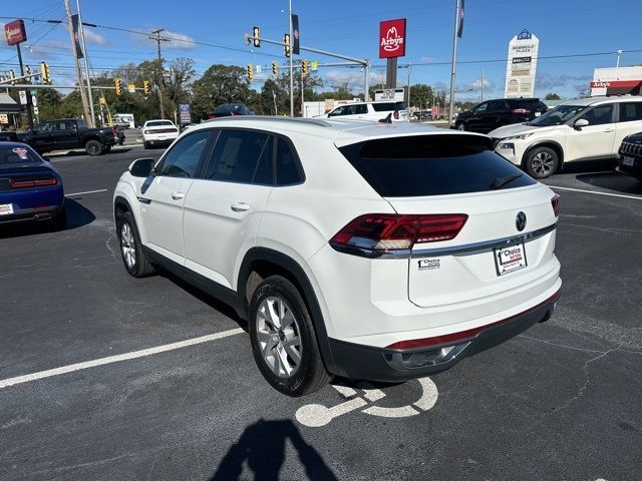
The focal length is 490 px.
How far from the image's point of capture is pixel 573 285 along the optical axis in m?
5.04

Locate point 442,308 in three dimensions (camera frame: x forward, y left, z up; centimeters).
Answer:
(257, -63, -35)

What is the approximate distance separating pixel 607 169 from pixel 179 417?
511 inches

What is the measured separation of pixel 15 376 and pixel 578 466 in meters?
3.61

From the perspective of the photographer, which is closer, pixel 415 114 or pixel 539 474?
pixel 539 474

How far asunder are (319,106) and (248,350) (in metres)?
49.7

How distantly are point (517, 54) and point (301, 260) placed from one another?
57.4m

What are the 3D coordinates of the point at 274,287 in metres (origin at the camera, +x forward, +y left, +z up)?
(3.07, 0.29, -0.29)

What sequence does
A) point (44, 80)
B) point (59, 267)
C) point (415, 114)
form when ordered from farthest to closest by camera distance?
1. point (415, 114)
2. point (44, 80)
3. point (59, 267)

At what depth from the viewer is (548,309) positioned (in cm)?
317

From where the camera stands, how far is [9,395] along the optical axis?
325 cm

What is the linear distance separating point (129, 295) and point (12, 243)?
361 centimetres

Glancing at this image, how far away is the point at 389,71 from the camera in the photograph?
130 feet

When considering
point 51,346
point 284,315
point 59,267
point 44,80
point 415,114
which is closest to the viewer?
point 284,315

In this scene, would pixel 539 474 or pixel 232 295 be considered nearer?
pixel 539 474

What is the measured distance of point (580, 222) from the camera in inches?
295

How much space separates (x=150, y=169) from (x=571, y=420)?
13.6 ft

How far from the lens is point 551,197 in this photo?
3.26 meters

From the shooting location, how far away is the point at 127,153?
25.9 metres

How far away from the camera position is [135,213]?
5113 mm

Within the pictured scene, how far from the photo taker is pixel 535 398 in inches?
123

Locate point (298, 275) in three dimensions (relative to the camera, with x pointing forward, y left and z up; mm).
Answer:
(2834, 129, -198)

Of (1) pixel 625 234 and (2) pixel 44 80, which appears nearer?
(1) pixel 625 234
